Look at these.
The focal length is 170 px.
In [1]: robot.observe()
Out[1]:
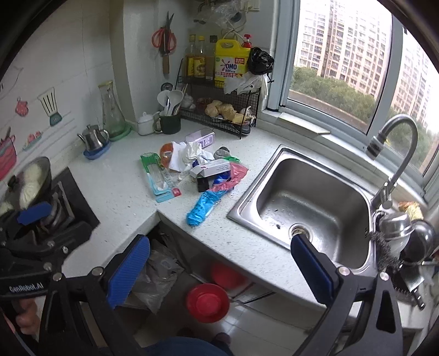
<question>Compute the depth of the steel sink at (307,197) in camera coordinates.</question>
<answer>The estimated depth of the steel sink at (307,197) from the camera is 64.2 cm.</answer>
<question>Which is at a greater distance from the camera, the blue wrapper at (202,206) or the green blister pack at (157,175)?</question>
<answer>In terms of distance to the camera, between the blue wrapper at (202,206) and the green blister pack at (157,175) the larger belongs to the green blister pack.</answer>
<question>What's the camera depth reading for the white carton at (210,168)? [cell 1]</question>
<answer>Along the camera's viewing axis, the white carton at (210,168) is 41.5 cm out.</answer>
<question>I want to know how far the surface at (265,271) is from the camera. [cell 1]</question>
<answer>In camera coordinates, the surface at (265,271) has a depth of 30.1 cm.</answer>
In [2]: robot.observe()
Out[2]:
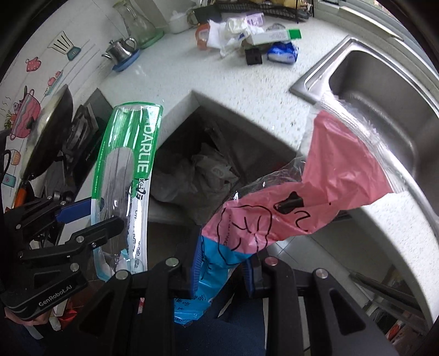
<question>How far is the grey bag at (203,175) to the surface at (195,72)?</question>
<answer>The segment joining the grey bag at (203,175) and the surface at (195,72) has a length of 52.2 cm.</answer>
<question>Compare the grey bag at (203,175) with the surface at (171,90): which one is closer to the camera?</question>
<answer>Looking at the grey bag at (203,175) and the surface at (171,90), the camera sits closer to the surface at (171,90).</answer>
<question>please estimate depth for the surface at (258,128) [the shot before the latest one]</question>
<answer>From the look of it, the surface at (258,128) is 70.6 cm from the camera.</answer>
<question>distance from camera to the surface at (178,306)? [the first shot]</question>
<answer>The distance between the camera and the surface at (178,306) comes out to 79.5 cm.</answer>
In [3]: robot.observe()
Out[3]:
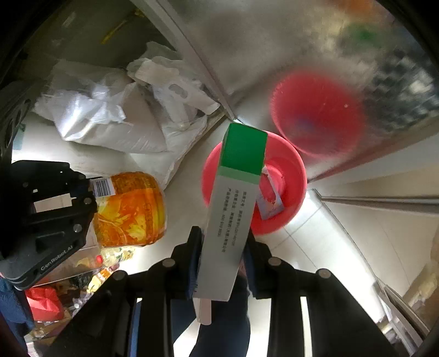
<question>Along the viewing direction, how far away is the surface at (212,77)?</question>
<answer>The range from the camera to the surface at (212,77) is 26.7 cm.</answer>
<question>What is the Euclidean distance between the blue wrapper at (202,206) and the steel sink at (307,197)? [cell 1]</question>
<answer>Straight-line distance, the blue wrapper at (202,206) to the steel sink at (307,197): 48.7 cm.</answer>
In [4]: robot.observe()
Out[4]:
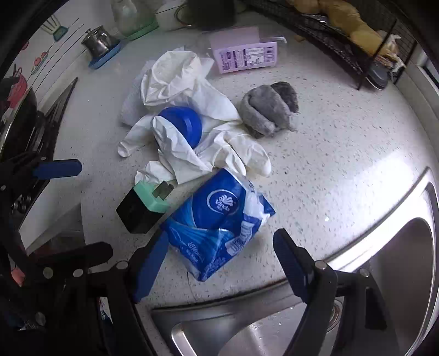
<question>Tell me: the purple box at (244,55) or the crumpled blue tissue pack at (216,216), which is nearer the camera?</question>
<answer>The purple box at (244,55) and the crumpled blue tissue pack at (216,216) differ in depth, and the closer of them is the crumpled blue tissue pack.</answer>
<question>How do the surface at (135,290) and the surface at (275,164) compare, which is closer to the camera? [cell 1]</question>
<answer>Of the two, the surface at (135,290) and the surface at (275,164), the one nearest the camera is the surface at (275,164).</answer>
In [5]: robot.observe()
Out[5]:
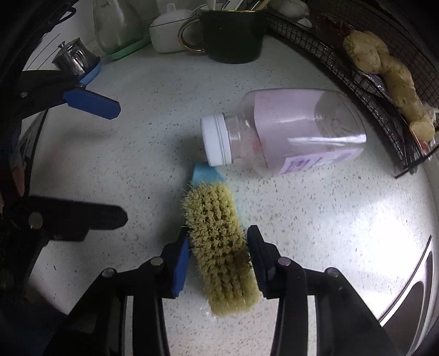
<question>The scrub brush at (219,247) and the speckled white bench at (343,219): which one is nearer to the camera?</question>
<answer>Looking at the scrub brush at (219,247) and the speckled white bench at (343,219), what sits nearer the lens is the scrub brush.</answer>
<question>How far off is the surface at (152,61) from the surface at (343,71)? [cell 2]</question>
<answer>The straight-line distance between the surface at (343,71) and the surface at (152,61) is 49.6 cm.</answer>
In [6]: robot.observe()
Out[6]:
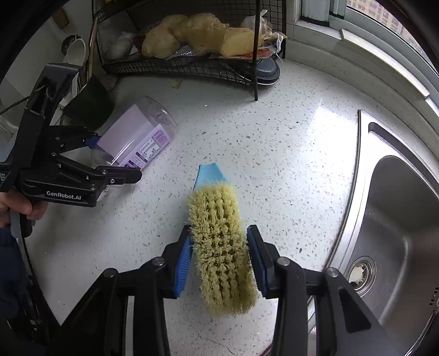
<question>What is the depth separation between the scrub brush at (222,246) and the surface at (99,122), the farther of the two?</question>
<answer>The surface at (99,122) is farther from the camera than the scrub brush at (222,246) by 16.3 cm.</answer>
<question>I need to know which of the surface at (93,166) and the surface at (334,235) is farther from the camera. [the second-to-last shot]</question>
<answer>Seen from the camera, of the surface at (93,166) and the surface at (334,235) the further one is the surface at (93,166).</answer>
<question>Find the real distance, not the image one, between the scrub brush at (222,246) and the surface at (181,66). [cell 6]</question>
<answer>The scrub brush at (222,246) and the surface at (181,66) sit about 27.6 cm from each other.</answer>
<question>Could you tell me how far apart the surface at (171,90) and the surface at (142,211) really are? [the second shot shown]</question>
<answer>The straight-line distance between the surface at (171,90) and the surface at (142,211) is 25.2 cm.</answer>
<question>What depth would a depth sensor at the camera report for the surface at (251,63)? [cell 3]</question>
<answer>The image puts the surface at (251,63) at a depth of 15.4 cm.</answer>
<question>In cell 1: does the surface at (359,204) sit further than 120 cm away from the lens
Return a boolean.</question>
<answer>False</answer>
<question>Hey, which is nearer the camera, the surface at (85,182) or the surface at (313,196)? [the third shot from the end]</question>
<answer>For the surface at (85,182) versus the surface at (313,196), closer to the camera is the surface at (313,196).</answer>
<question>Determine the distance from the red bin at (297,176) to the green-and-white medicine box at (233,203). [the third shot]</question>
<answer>From the red bin at (297,176) to the green-and-white medicine box at (233,203) it is 25.6 cm.</answer>
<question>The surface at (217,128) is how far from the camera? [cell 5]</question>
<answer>The surface at (217,128) lies at roughly 11.0 cm from the camera.</answer>
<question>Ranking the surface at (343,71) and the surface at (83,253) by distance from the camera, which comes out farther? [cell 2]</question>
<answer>Looking at the surface at (343,71) and the surface at (83,253), the one further back is the surface at (343,71).</answer>
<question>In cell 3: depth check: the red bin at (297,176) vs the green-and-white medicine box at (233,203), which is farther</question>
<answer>Given the red bin at (297,176) and the green-and-white medicine box at (233,203), the farther one from the lens is the red bin.</answer>
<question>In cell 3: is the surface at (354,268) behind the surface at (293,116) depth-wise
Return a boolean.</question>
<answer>True</answer>
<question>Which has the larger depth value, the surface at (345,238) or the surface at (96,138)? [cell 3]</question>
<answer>Between the surface at (345,238) and the surface at (96,138), the one lying at greater depth is the surface at (345,238).</answer>
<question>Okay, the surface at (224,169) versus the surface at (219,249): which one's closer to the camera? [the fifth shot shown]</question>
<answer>Between the surface at (219,249) and the surface at (224,169), the nearer to the camera turns out to be the surface at (219,249).</answer>
